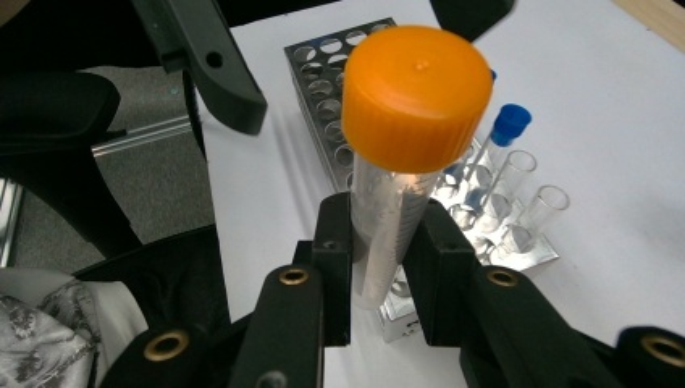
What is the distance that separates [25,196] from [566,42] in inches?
61.80

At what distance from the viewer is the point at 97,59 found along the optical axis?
3.866 ft

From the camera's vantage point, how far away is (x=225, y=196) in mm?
318

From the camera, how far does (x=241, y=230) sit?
11.79 inches

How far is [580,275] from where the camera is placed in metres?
0.258

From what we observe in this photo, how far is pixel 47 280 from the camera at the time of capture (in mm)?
361

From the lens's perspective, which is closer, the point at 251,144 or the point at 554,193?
the point at 554,193

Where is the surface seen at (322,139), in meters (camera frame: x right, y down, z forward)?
(-0.014, -0.038, 0.248)

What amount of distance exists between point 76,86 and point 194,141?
36.89 inches

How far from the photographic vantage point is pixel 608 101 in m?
0.342

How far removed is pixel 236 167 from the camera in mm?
334

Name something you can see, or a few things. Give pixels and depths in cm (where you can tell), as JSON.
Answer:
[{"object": "blue-capped tube", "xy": [506, 138], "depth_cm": 18.8}, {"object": "orange cap", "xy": [412, 97], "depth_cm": 4.0}, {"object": "metal rack", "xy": [340, 89]}]

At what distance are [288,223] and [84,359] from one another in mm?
205

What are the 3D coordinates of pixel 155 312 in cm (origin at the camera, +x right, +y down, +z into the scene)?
(-19.7, 12.5, 36.8)

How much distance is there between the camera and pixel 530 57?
0.382m

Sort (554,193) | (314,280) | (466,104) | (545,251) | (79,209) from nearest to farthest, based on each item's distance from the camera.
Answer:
(466,104) < (314,280) < (554,193) < (545,251) < (79,209)

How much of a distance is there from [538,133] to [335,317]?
327mm

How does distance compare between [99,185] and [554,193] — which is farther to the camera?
[99,185]
